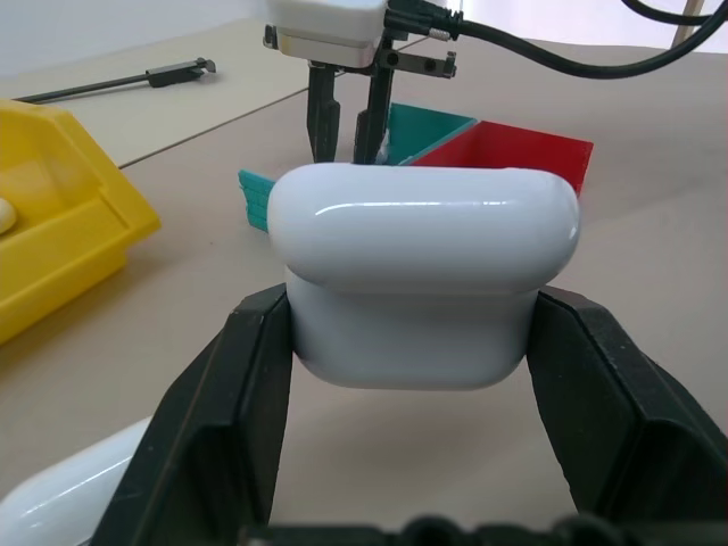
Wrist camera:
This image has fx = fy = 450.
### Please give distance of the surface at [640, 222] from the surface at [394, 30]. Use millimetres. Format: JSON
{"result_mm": 164}

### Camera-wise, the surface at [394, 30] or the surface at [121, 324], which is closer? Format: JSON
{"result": "surface at [121, 324]"}

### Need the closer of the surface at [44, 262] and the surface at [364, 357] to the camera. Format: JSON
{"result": "surface at [364, 357]"}

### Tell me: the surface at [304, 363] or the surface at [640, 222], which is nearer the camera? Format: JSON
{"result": "surface at [304, 363]"}

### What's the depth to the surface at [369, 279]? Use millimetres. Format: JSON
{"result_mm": 73}

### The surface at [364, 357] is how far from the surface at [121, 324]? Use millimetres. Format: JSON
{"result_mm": 145}

